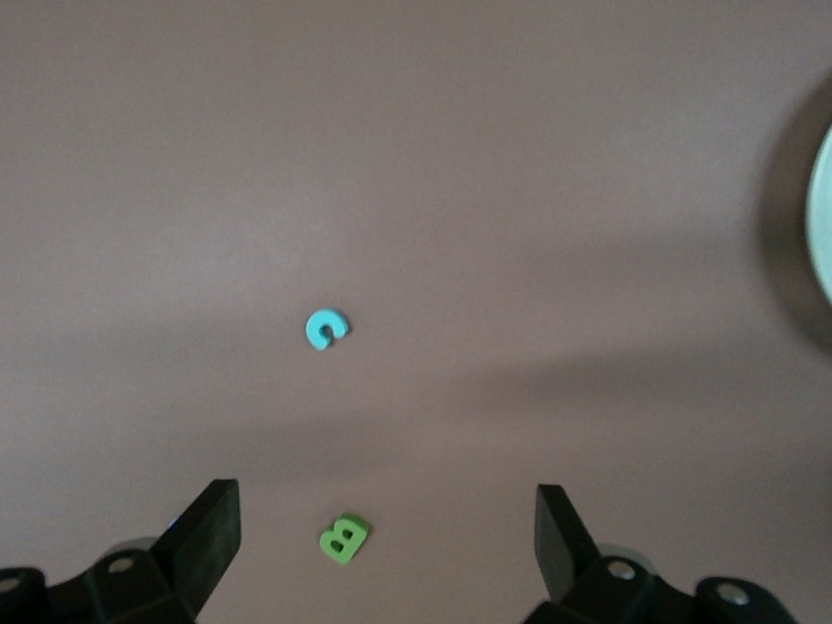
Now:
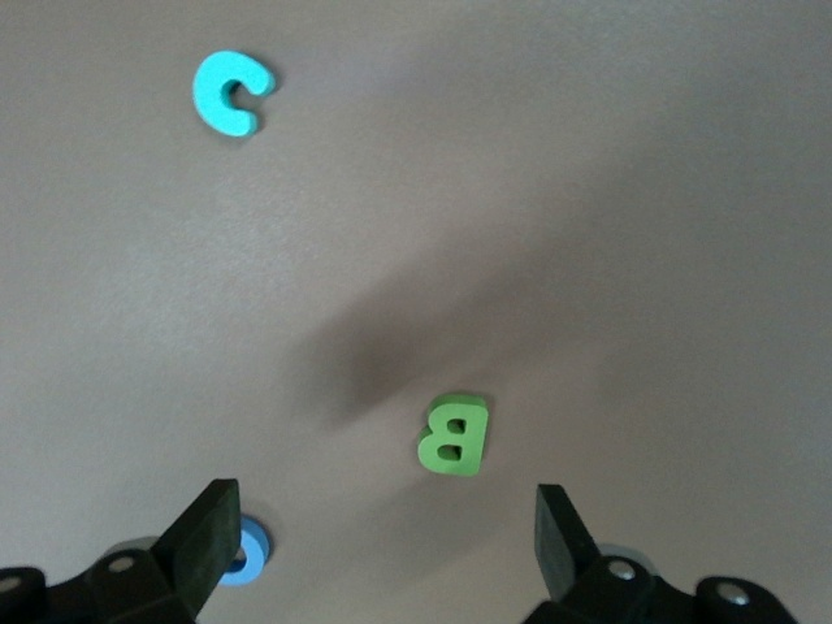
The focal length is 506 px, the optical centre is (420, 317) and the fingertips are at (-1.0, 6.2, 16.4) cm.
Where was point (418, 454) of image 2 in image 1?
[320, 538]
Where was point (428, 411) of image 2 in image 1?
[336, 518]
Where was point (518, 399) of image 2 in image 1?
[386, 536]
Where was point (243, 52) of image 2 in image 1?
[337, 312]
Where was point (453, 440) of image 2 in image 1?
[341, 540]
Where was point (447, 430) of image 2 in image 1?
[341, 534]
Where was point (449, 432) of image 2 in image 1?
[341, 535]
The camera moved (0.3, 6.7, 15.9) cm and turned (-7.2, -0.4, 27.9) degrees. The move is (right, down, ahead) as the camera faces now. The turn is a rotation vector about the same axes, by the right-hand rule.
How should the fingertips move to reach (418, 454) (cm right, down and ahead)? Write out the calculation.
In image 1: (320, 538)
Lens distortion: small
With the camera's turn undone = (320, 538) rotated by (7.2, 0.4, -27.9) degrees = (423, 487)
Disparity in y = 487 − 454 = 33 px
Pixels from centre = 487 − 317 = 170 px
Depth = (focal length × move down − pixels from centre × move ahead) ÷ disparity = (506 × 6.7 − 170 × 15.9) ÷ 33 = (3390.2 − 2703) ÷ 33 = 687.2 ÷ 33 = 20.8 cm
Right of the camera = (x − centre x) × depth ÷ focal length = (418 − 420) × 20.8 ÷ 506 = -0.1 cm
Down from the camera = (y − centre y) × depth ÷ focal length = (454 − 317) × 20.8 ÷ 506 = 5.6 cm
Offset = (right, down, depth) − fingertips = (-0.1, 5.6, 20.8) − (-1.0, 6.2, 16.4) = (0.9, -0.6, 4.4) cm
Between the fingers? no
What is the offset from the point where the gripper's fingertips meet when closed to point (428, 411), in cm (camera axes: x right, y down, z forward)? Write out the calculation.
In image 1: (336, 518)
Lens distortion: small
With the camera's turn undone = (336, 518) rotated by (7.2, 0.4, -27.9) degrees = (428, 464)
Disparity in y = 464 − 411 = 53 px
Pixels from centre = 464 − 317 = 147 px
Depth = (focal length × move down − pixels from centre × move ahead) ÷ disparity = (506 × 6.7 − 147 × 15.9) ÷ 53 = (3390.2 − 2337.3) ÷ 53 = 1052.9 ÷ 53 = 19.9 cm
Right of the camera = (x − centre x) × depth ÷ focal length = (428 − 420) × 19.9 ÷ 506 = 0.3 cm
Down from the camera = (y − centre y) × depth ÷ focal length = (411 − 317) × 19.9 ÷ 506 = 3.7 cm
Offset = (right, down, depth) − fingertips = (0.3, 3.7, 19.9) − (-1.0, 6.2, 16.4) = (1.3, -2.5, 3.5) cm
Between the fingers? no
